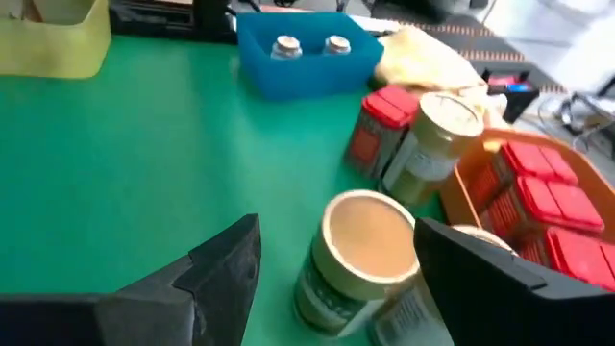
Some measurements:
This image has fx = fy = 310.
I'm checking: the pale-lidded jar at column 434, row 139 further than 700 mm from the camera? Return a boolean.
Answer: False
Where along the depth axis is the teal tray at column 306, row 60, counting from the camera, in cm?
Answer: Approx. 38.3 cm
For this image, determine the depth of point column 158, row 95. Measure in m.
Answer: Approx. 0.375 m
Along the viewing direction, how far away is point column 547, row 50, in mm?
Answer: Approx. 3255 mm
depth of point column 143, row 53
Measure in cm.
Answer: Approx. 42.6 cm
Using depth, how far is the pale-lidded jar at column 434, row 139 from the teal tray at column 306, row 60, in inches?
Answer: Approx. 7.8 in
